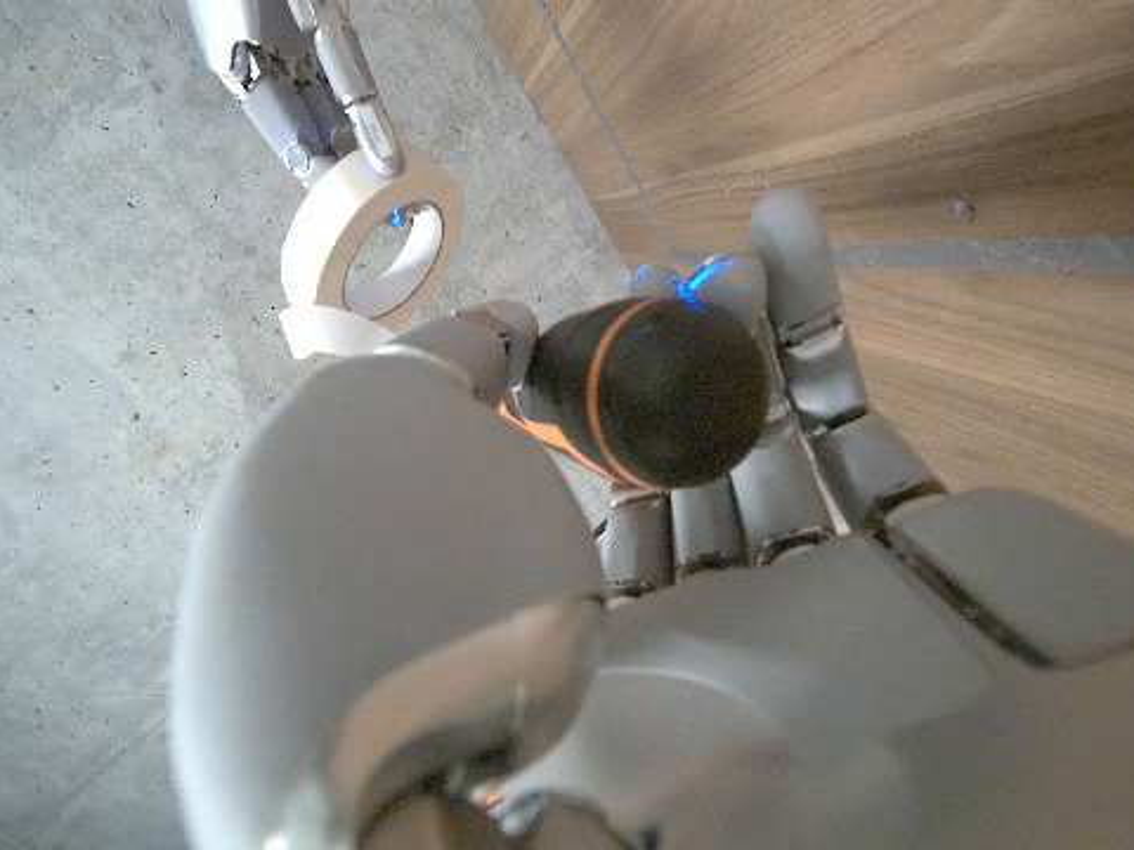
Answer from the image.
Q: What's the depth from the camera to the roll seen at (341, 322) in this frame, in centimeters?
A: 31.1 cm
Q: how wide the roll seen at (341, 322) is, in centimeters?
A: 13.2 cm
